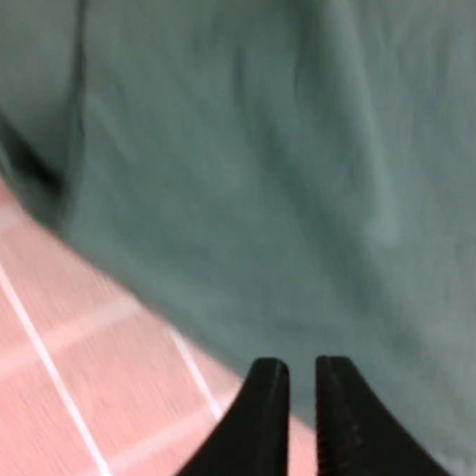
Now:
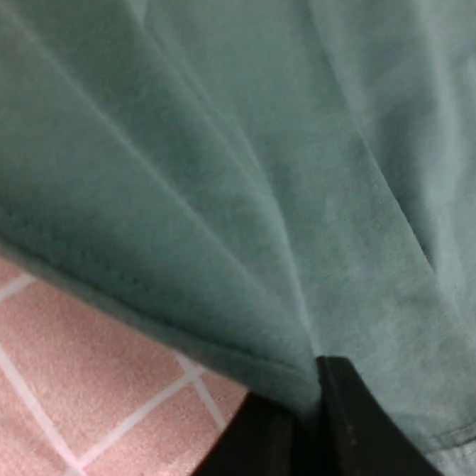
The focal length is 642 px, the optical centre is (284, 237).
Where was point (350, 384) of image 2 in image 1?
on the gripper
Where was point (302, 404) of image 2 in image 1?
on the gripper
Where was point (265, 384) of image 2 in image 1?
on the gripper
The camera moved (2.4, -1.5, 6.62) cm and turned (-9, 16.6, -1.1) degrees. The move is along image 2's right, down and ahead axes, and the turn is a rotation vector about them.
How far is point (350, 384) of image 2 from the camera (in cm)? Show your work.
In image 1: it moves with the camera, so can't triangulate
Depth ≈ 10.1 cm
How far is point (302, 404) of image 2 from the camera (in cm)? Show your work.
In image 1: it moves with the camera, so can't triangulate
Depth ≈ 9.6 cm
